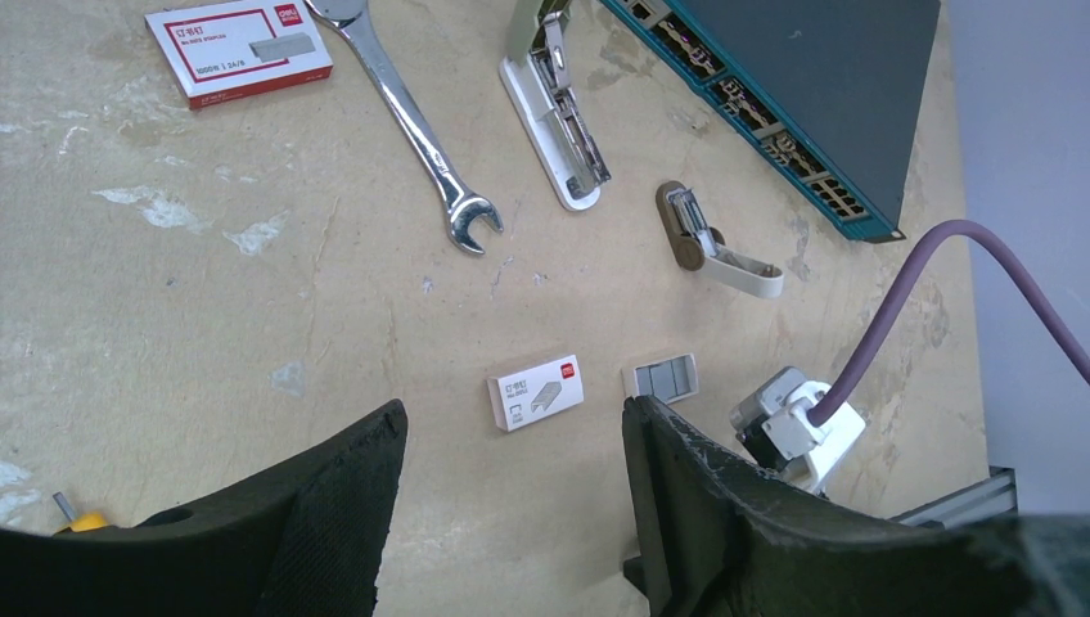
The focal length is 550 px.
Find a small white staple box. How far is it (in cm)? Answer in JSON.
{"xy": [243, 48], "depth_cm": 25.3}
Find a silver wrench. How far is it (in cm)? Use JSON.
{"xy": [467, 208], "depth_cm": 31.8}
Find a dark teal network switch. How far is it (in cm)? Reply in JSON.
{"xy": [804, 67], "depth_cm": 43.8}
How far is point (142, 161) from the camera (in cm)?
24.1
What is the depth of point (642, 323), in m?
0.387
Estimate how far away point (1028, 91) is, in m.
0.641
